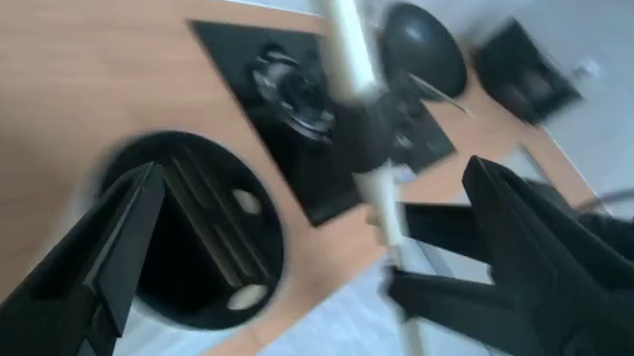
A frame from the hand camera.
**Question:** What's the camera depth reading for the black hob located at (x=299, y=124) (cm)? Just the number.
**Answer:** 76.7

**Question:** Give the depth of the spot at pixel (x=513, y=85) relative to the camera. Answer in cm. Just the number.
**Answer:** 158.3

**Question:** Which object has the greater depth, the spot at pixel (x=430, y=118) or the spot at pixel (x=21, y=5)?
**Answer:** spot at pixel (x=430, y=118)

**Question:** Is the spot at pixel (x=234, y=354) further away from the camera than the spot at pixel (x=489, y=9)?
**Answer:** no

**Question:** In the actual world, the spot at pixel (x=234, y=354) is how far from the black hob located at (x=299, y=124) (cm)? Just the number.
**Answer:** 45.4

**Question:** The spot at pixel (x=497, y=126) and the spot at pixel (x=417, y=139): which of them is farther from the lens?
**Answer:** spot at pixel (x=497, y=126)

